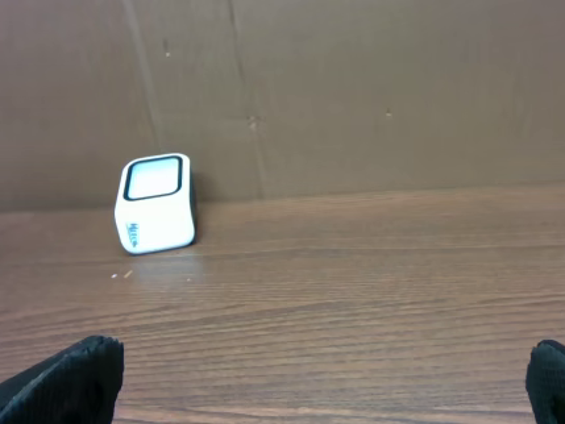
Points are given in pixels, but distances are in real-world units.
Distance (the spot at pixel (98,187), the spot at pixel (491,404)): 643 mm.
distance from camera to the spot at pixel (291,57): 561 mm.
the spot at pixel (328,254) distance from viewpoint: 486 mm.
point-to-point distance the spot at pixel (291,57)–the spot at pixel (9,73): 419 mm.
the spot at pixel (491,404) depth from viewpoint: 279 mm.
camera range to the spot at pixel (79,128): 676 mm.
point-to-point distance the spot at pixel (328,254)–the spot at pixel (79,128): 442 mm.
